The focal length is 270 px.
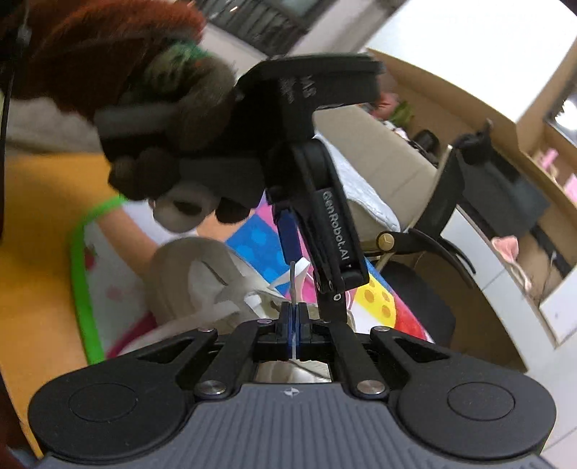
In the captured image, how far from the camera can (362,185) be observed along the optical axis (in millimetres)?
1153

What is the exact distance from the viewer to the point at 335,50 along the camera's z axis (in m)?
2.335

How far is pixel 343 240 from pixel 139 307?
0.164m

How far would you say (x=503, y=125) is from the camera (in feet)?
3.558

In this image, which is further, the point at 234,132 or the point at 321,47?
the point at 321,47

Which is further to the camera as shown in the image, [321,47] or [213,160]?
[321,47]

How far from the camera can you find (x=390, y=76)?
77.78 inches

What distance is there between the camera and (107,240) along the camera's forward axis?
20.2 cm

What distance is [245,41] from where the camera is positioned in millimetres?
2088

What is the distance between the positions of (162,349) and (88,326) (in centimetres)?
13.0

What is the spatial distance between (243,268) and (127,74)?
6.46 inches

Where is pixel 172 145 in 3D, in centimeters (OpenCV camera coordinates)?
(-6.7, -5.7, 13.3)

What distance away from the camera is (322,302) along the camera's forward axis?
166 millimetres

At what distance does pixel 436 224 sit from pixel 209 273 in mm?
928

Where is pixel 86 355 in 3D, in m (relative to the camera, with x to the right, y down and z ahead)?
(-0.138, 0.073, 0.131)

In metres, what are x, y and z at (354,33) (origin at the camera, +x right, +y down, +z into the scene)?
(0.680, -2.318, 2.195)

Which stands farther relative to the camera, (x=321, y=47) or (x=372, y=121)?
(x=321, y=47)

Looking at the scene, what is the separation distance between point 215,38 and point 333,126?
1548 mm

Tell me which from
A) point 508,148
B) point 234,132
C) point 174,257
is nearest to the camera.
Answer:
point 234,132

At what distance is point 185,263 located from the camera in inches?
6.99

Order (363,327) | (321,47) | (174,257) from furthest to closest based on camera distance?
(321,47) → (363,327) → (174,257)

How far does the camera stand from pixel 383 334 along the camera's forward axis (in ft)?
0.270

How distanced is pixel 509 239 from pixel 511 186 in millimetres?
394
